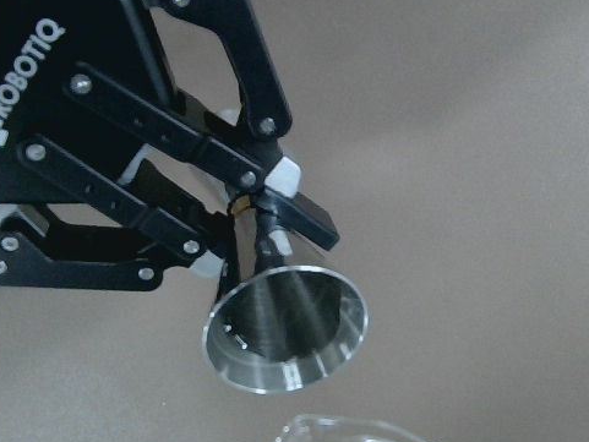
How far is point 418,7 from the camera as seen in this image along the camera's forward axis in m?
0.319

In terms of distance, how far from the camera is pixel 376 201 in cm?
34.1

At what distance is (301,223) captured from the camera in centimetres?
16.6

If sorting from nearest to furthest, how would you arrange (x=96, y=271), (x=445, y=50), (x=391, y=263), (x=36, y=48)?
(x=36, y=48) → (x=96, y=271) → (x=445, y=50) → (x=391, y=263)

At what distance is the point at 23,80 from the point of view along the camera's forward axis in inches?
5.26

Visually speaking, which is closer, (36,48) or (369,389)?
(36,48)

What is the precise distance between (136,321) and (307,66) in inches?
7.44

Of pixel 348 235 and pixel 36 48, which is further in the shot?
pixel 348 235

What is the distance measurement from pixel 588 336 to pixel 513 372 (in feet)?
0.170

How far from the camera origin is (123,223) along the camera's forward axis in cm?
15.3

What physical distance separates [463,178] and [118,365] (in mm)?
247

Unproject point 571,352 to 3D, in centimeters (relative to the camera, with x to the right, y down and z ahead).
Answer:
(17.6, 8.4, 35.7)

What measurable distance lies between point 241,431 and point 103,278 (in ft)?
0.805

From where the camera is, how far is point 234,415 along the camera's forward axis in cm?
37.0

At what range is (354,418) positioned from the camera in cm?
36.9

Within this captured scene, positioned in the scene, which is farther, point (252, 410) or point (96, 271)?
point (252, 410)

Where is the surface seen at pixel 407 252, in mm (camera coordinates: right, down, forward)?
(69, 20, 347)

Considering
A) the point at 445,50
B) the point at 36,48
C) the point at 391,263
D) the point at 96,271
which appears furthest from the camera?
the point at 391,263

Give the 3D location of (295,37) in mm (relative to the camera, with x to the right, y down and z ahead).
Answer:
(1, -104, 323)

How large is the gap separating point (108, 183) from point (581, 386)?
339mm

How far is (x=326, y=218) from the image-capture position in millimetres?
178

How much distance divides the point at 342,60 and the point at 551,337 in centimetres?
21.6

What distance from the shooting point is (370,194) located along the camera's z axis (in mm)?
340
